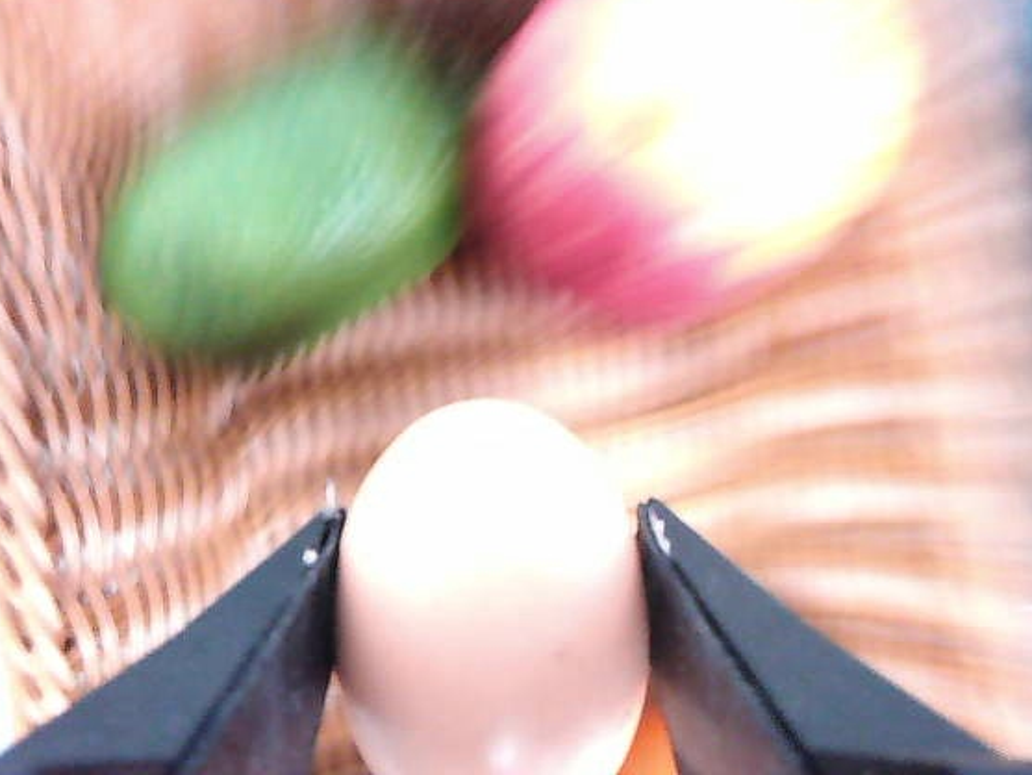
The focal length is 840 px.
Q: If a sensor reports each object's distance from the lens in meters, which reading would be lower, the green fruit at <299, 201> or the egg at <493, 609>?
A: the egg
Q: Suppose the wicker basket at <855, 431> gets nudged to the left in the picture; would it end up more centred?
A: yes
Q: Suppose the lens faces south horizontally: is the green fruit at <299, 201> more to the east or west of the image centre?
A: east
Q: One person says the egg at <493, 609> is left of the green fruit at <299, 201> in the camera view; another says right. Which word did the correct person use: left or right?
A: right
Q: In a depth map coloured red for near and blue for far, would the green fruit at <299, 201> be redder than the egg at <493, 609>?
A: no
